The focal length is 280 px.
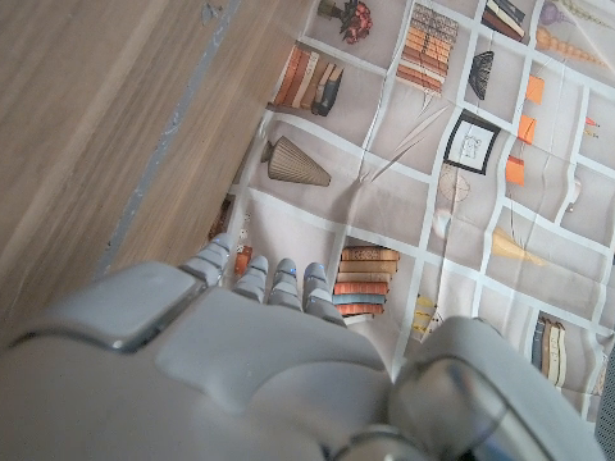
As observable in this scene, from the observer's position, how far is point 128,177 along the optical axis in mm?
218

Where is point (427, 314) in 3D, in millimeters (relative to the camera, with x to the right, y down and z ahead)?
(223, 144, 515)

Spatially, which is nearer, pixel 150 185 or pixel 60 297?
pixel 60 297

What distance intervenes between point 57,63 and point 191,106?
5.56 inches

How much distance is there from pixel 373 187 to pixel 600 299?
56.4 cm

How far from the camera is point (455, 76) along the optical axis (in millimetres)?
614

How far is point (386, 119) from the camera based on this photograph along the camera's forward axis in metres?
0.580

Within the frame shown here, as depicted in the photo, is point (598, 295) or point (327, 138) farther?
point (598, 295)

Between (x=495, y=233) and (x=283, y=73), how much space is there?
0.517 meters

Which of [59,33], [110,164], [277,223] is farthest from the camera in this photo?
[277,223]

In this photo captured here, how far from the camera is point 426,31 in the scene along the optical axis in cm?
62.2

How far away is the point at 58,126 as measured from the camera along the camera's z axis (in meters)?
0.147

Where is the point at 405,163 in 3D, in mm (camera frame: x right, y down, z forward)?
(202, -127, 583)

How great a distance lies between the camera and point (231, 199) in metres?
0.511

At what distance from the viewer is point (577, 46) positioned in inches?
26.21

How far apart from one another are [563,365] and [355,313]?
462 mm

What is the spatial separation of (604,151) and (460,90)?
0.379 m

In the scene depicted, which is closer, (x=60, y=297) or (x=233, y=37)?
(x=60, y=297)

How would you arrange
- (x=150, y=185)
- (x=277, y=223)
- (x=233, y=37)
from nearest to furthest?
(x=150, y=185) < (x=233, y=37) < (x=277, y=223)

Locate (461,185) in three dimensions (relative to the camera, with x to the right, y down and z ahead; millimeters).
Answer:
(321, -86, 583)

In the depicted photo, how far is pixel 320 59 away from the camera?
584 mm

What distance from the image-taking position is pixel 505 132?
61.5cm

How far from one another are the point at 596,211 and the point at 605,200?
3.7 cm
